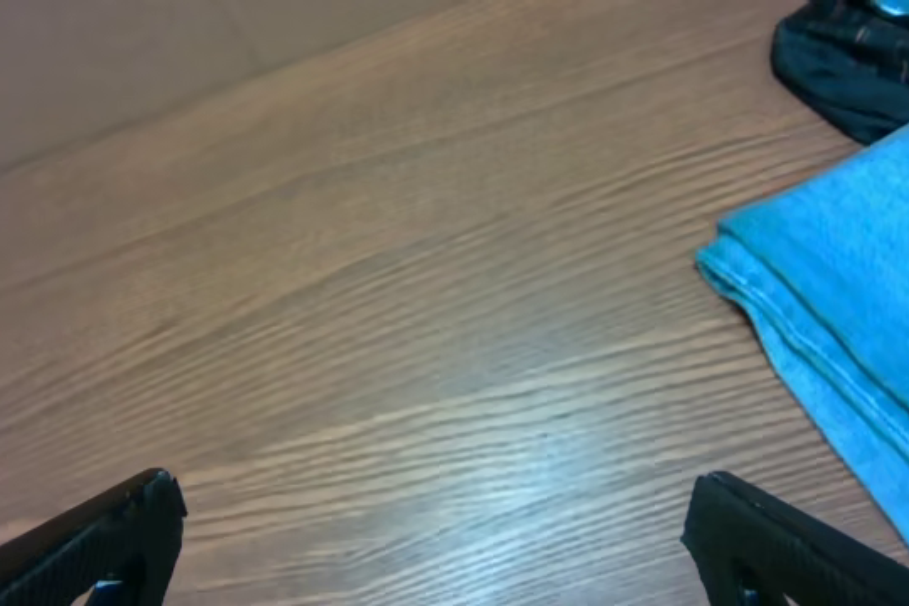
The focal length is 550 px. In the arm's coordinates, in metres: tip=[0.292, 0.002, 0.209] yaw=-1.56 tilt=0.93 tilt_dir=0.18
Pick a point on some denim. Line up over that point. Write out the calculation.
Denim: at (845, 260)
Where the gripper would land: (526, 559)
Offset right in the image ~ 0.183 m
Offset up in the image ~ 0.142 m
Image right, in the arm's axes = (cos(yaw), sin(yaw)) = (cos(-1.56), sin(-1.56)) = (0.011, -1.000)
Image up, in the arm's axes = (-sin(yaw), cos(yaw)) = (1.000, 0.011)
Move = offset right * image right + offset up * image up = 0.183 * (0.011, -1.000) + 0.142 * (1.000, 0.011) = (0.144, -0.181) m
New position = tip + move = (0.292, 0.002) + (0.144, -0.181) = (0.436, -0.179) m
Distance to move = sqrt(0.144**2 + (-0.181)**2) = 0.231 m
Already lined up (within 0.02 m)? 0.231 >= 0.02, so no
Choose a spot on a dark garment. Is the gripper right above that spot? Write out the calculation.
Dark garment: at (867, 66)
Where the gripper would land: (526, 559)
Offset right in the image ~ 0.251 m
Offset up in the image ~ 0.299 m
Image right, in the arm's axes = (cos(yaw), sin(yaw)) = (cos(-1.56), sin(-1.56)) = (0.011, -1.000)
Image up, in the arm's axes = (-sin(yaw), cos(yaw)) = (1.000, 0.011)
Move = offset right * image right + offset up * image up = 0.251 * (0.011, -1.000) + 0.299 * (1.000, 0.011) = (0.302, -0.248) m
New position = tip + move = (0.292, 0.002) + (0.302, -0.248) = (0.594, -0.246) m
Distance to move = sqrt(0.302**2 + (-0.248)**2) = 0.391 m
Lined up (within 0.02 m)? 0.391 >= 0.02, so no
